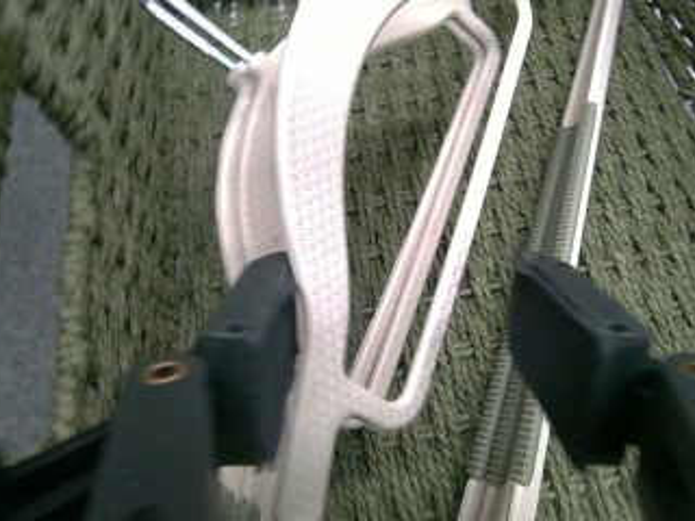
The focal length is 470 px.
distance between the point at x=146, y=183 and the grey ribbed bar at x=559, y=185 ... 17.2cm.
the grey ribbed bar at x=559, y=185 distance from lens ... 20.6cm.
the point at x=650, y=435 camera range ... 6.3cm.
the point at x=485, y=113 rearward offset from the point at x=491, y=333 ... 3.8cm.
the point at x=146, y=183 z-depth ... 18.0cm.
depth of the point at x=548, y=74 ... 22.9cm.
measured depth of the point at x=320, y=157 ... 9.6cm.
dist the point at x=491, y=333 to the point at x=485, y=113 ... 10.5cm.
